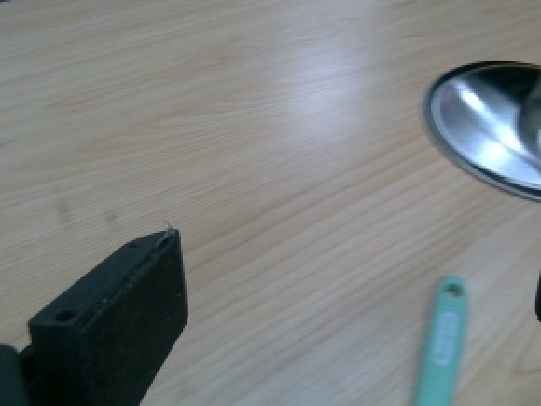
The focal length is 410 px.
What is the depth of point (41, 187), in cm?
22.0
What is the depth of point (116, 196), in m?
0.218
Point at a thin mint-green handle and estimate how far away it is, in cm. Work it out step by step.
Location: (448, 310)
Opposite edges: (422, 360), (458, 366)
Span in pixels = sqrt((458 - 422)^2 + (366 - 360)^2) = 36 px
True span ≈ 1.4 cm
Distance = focal length * true span / span in pixels = 410 * 1.4 / 36 = 15.9 cm
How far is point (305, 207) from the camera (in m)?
0.216
